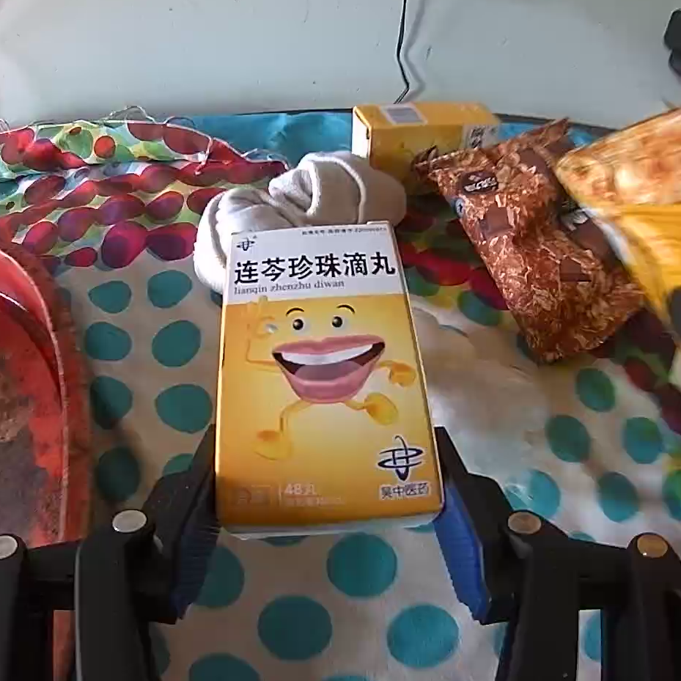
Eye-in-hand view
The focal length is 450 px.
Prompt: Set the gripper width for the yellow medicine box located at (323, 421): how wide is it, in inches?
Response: Around 1.9in.

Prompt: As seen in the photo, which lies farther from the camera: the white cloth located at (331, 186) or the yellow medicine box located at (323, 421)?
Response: The white cloth.

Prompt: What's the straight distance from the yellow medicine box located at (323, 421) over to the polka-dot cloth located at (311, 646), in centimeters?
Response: Around 8.8cm.

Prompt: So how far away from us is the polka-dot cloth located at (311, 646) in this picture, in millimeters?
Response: Around 120mm.

